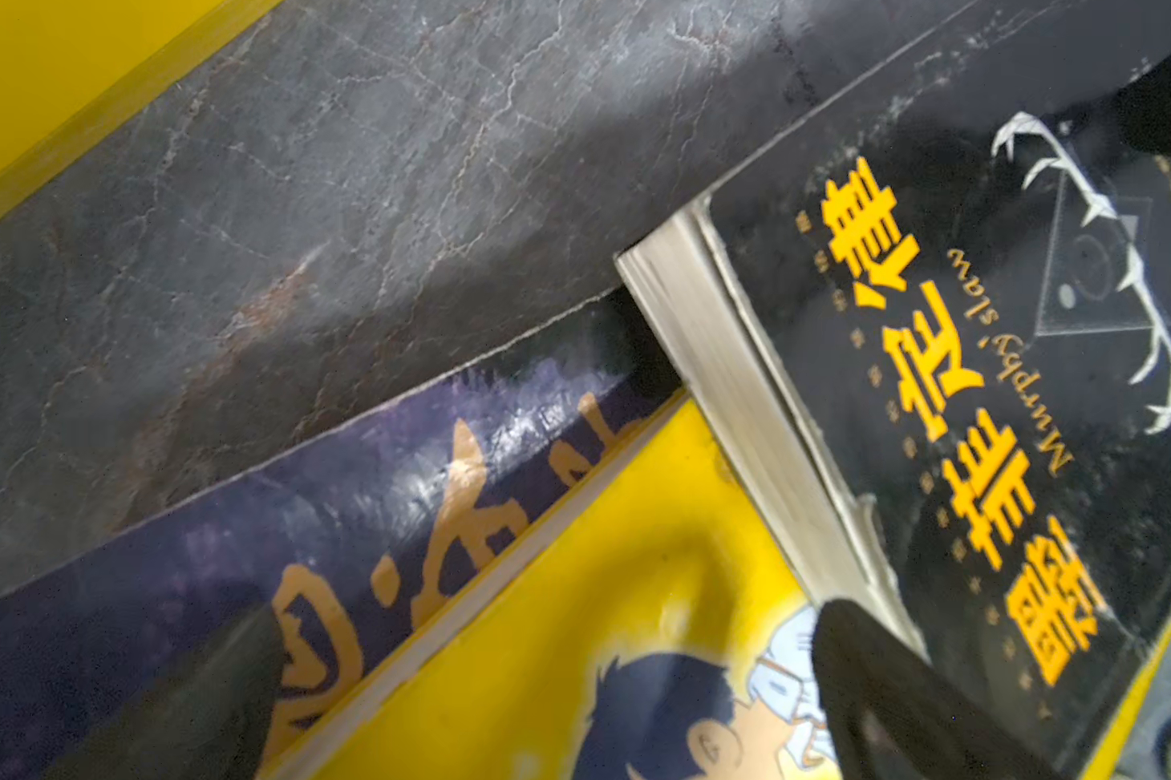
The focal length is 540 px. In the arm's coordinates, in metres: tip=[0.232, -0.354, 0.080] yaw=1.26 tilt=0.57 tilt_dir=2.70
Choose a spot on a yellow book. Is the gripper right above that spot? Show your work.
Yellow book: pixel (508, 689)
Where the gripper would land: (530, 634)
Offset right in the image ≈ -0.004 m
Offset up in the image ≈ -0.008 m
Image right, in the arm's axes = (cos(yaw), sin(yaw)) = (cos(1.26), sin(1.26)) = (0.306, 0.952)
Image up, in the arm's axes = (-sin(yaw), cos(yaw)) = (-0.952, 0.306)
Move = offset right * image right + offset up * image up = -0.004 * (0.306, 0.952) + (-0.008) * (-0.952, 0.306) = (0.006, -0.006) m
Target = tip + move = (0.232, -0.354) + (0.006, -0.006) = (0.238, -0.360) m
Length of the move = sqrt(0.006^2 + (-0.006)^2) = 0.008 m
Lined up (within 0.02 m)? 0.008 < 0.02, so yes
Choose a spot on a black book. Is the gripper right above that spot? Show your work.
Black book: pixel (1006, 356)
Where the gripper would land: (530, 634)
Offset right in the image ≈ 0.114 m
Offset up in the image ≈ 0.047 m
Image right, in the arm's axes = (cos(yaw), sin(yaw)) = (cos(1.26), sin(1.26)) = (0.306, 0.952)
Image up, in the arm's axes = (-sin(yaw), cos(yaw)) = (-0.952, 0.306)
Move = offset right * image right + offset up * image up = 0.114 * (0.306, 0.952) + 0.047 * (-0.952, 0.306) = (-0.010, 0.123) m
Target = tip + move = (0.232, -0.354) + (-0.010, 0.123) = (0.222, -0.231) m
Length of the move = sqrt((-0.010)^2 + 0.123^2) = 0.123 m
Lined up (within 0.02 m)? 0.123 >= 0.02, so no
